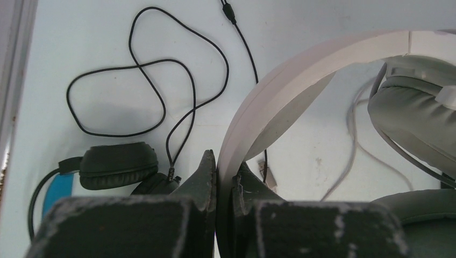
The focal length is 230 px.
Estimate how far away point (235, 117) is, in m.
0.11
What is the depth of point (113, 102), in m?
0.38
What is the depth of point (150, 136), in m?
0.38
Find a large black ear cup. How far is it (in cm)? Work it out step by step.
Location: (116, 165)
Opposite edges: (116, 145), (120, 186)
Apparent size = √((120 − 116)² + (186 − 145)²) = 41 px
Real size ≈ 5.1 cm
Depth = focal length × real size / apparent size = 230 × 5.1 / 41 = 28.6 cm
